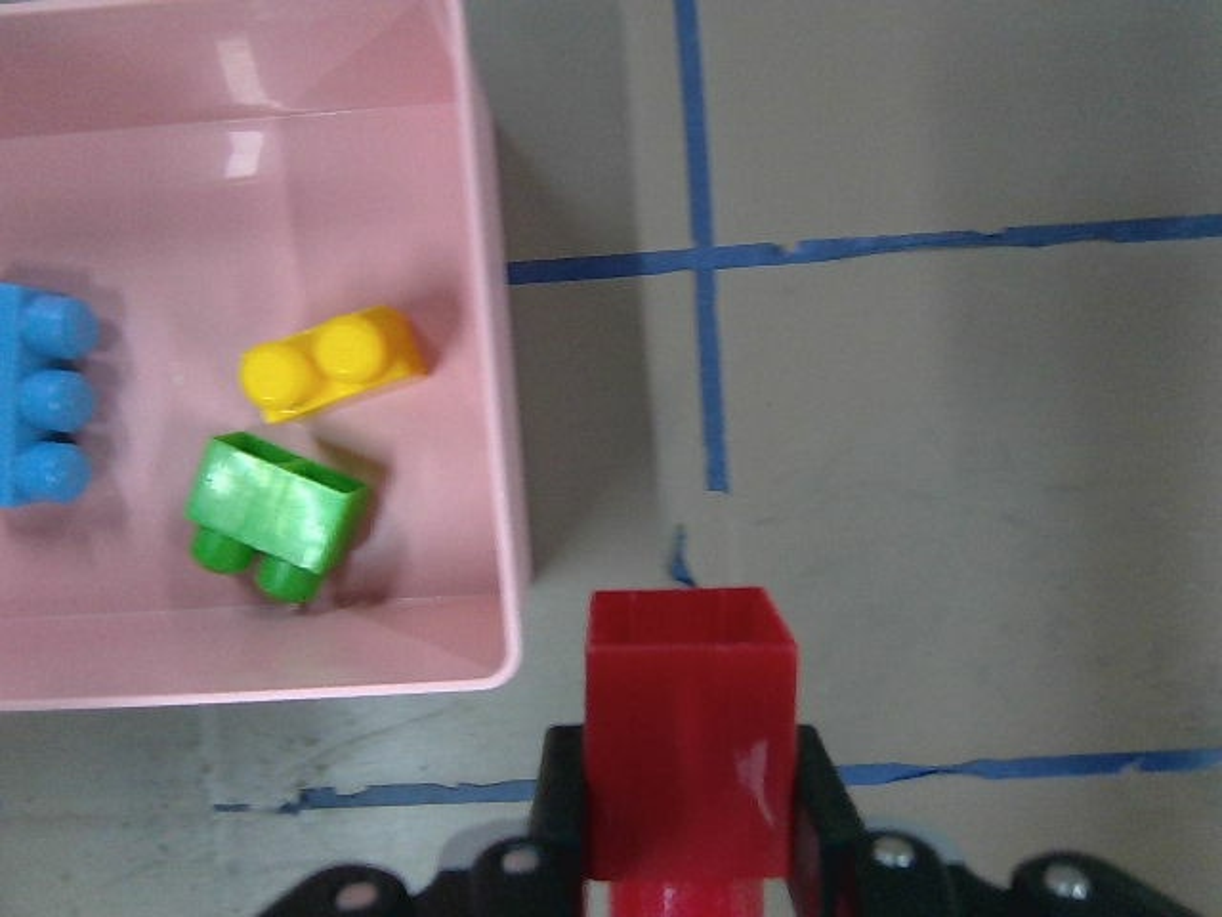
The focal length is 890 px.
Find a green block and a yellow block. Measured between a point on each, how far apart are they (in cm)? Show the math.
Green block: pixel (270, 501), depth ≈ 37.4 cm
Yellow block: pixel (358, 352), depth ≈ 34.1 cm
Offset across the image ≈ 7.5 cm
Depth offset = 37.4 - 34.1 = 3.3 cm
Straight-line distance = sqrt(offset across the image^2 + depth offset^2) = sqrt(7.5^2 + 3.3^2) = 8.2 cm
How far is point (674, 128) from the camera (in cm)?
39.0
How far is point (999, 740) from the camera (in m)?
0.41
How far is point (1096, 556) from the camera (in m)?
0.40
